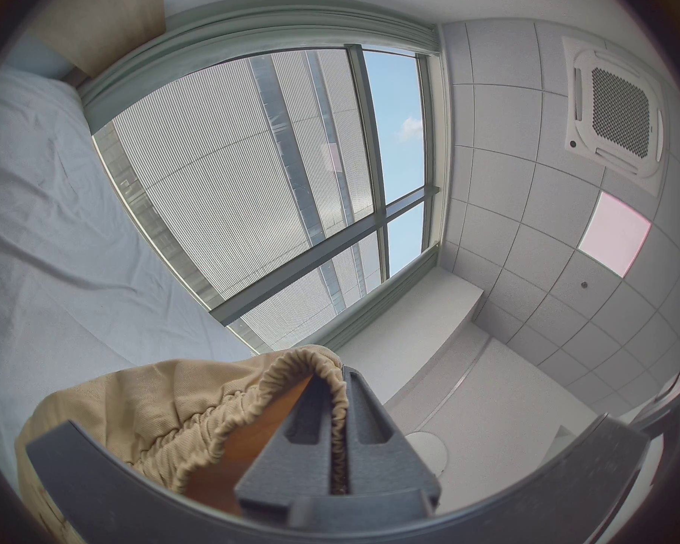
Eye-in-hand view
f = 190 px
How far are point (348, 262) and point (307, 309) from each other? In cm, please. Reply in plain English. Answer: The actual distance between point (348, 262) and point (307, 309) is close to 56.8 cm.
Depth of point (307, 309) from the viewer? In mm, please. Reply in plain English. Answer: The depth of point (307, 309) is 1745 mm.
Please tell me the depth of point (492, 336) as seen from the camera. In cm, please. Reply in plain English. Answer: Seen from the camera, point (492, 336) lies at a depth of 255.0 cm.
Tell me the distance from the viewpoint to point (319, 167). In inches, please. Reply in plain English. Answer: Point (319, 167) lies at roughly 50.4 in from the camera.
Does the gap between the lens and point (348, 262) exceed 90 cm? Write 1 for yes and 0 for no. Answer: 1
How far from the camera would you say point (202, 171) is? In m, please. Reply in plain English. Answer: The distance from the camera to point (202, 171) is 0.832 m.
